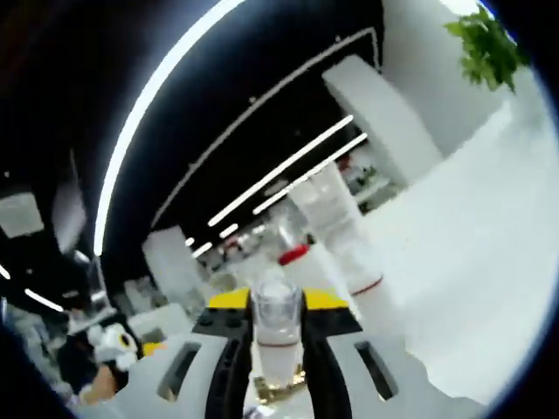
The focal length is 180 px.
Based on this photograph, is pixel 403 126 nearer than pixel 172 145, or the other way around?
pixel 403 126

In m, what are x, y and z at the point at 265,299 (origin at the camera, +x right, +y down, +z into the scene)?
(-0.006, 0.049, 0.092)

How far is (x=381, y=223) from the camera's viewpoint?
565mm

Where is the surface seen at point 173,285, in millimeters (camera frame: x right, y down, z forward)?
(-2489, 1823, 3680)

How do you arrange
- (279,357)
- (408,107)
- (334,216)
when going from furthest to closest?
(408,107), (334,216), (279,357)

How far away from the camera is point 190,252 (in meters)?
4.556

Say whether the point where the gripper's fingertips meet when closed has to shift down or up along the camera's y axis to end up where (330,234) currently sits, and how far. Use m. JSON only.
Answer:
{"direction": "up", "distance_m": 0.030}

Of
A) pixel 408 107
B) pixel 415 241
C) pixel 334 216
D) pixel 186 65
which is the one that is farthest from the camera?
pixel 408 107

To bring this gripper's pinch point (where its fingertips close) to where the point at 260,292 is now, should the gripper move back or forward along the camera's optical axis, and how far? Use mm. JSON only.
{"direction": "back", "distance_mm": 32}

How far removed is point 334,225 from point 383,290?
0.082 meters

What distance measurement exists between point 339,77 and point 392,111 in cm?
93.9

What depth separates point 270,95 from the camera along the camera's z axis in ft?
7.593

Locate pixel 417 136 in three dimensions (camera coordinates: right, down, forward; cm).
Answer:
(190.8, -98.4, 184.4)

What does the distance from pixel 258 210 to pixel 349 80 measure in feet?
15.623

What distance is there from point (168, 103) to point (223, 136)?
1083mm

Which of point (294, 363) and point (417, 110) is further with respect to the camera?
point (417, 110)

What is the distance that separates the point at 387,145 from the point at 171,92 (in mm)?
2808

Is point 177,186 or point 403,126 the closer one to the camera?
point 403,126

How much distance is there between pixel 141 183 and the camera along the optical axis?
8.816 feet

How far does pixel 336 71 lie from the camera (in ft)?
7.072

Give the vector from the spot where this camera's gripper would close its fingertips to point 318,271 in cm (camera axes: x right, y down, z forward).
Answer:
(3.0, 0.7, 5.0)

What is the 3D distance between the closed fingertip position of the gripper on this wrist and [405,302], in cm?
16.1

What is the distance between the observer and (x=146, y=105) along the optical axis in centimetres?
127.1

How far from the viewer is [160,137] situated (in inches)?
84.20

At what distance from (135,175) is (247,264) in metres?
2.465

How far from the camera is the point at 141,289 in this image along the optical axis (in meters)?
3.869

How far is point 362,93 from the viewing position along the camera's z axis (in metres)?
2.078
